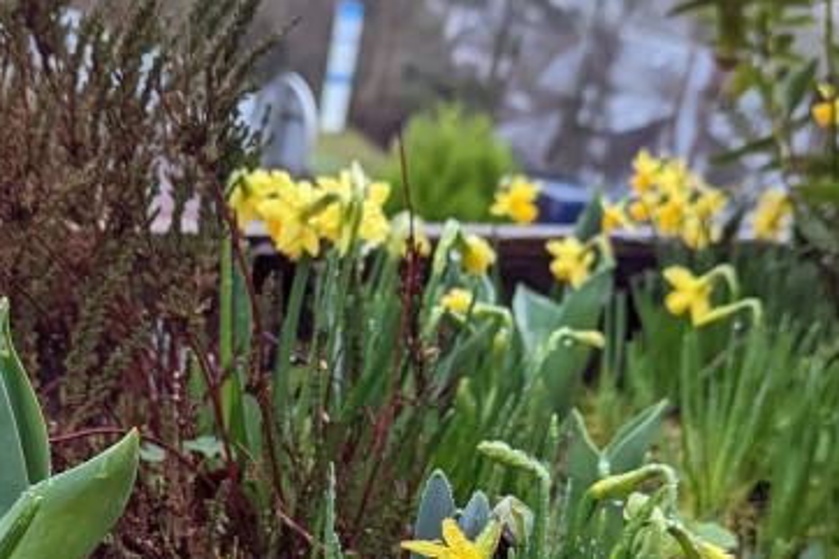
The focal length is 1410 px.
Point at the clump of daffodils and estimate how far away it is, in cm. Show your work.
Location: (314, 209)
Opposite edges: (228, 198), (404, 237)
Size in pixels = sqrt((404 - 228)^2 + (237 - 198)^2) = 180 px
True size ≈ 10.7 cm
Distance from the camera = focal length * true size / size in pixels = 1410 * 10.7 / 180 = 83.8 cm
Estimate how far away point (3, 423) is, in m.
0.550
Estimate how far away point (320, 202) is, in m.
0.839
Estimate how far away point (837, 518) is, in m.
1.010
